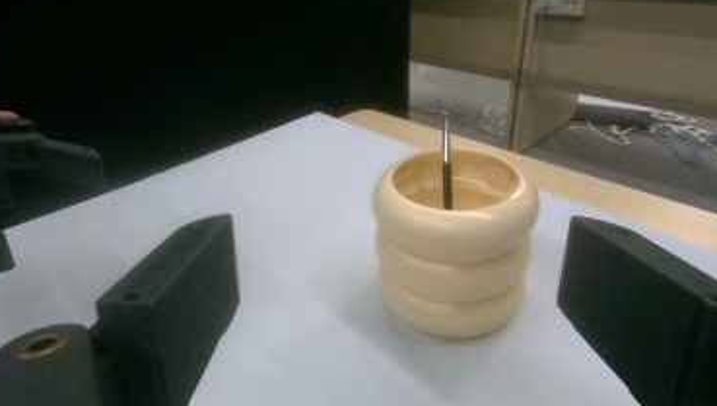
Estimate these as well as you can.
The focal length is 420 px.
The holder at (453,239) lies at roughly 9.2 inches from the camera.
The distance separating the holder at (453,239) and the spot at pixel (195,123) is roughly 29.1 inches.
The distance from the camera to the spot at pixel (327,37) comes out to 41.5 inches.
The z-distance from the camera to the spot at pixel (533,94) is 75.3 inches.
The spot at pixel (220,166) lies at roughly 20.8 inches from the camera.
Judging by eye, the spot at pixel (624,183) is 68.7 inches from the camera.
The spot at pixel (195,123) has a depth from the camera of 33.1 inches.
